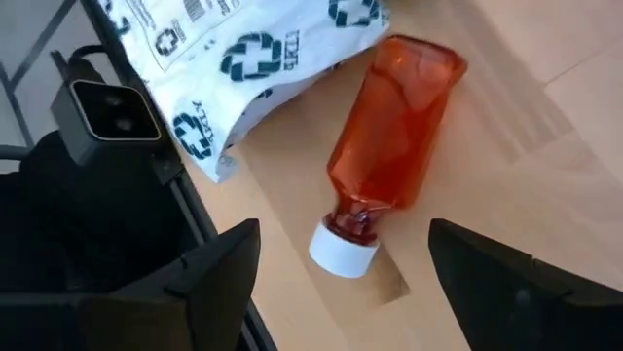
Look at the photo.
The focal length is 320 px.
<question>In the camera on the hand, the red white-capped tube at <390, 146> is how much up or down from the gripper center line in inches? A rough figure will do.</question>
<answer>1 in up.</answer>
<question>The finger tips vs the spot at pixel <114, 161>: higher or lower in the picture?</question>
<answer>Lower.</answer>
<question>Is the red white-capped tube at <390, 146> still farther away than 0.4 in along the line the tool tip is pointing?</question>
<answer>Yep.</answer>
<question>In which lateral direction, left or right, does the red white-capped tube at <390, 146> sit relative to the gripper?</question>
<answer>Right.</answer>
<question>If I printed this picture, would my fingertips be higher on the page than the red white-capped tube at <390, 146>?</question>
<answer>Nope.</answer>
